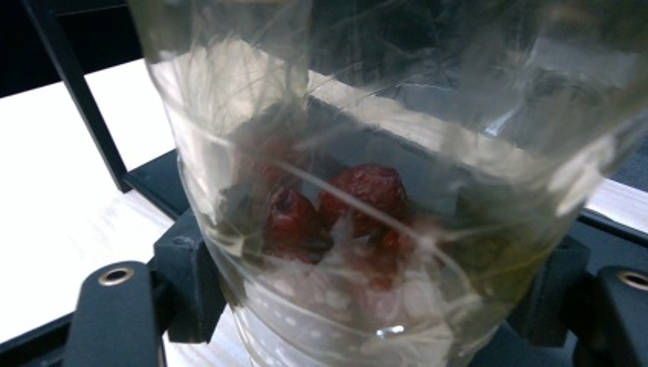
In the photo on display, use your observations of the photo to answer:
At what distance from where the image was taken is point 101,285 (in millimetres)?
61

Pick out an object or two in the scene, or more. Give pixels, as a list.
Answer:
- clear glass jar (382,190)

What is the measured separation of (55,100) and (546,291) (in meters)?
0.47

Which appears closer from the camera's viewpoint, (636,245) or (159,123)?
(636,245)

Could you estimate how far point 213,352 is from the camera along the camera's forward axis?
0.17m

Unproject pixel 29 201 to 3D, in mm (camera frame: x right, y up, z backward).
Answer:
(-223, -14, -250)

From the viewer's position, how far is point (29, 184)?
0.864 feet

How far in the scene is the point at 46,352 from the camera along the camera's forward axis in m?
0.06

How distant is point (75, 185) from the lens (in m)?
0.26

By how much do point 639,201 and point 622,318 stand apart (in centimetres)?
31.3

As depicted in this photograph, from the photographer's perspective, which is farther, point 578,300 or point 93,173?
point 93,173

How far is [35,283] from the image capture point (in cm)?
19.9

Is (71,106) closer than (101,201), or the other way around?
(101,201)

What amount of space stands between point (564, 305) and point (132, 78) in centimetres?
47.9

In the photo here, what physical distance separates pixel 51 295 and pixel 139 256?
0.05m

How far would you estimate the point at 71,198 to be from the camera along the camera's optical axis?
254 millimetres

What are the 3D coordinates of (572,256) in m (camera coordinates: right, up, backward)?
(0.051, -0.015, -0.068)

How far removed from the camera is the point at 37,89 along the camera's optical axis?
38.6 cm
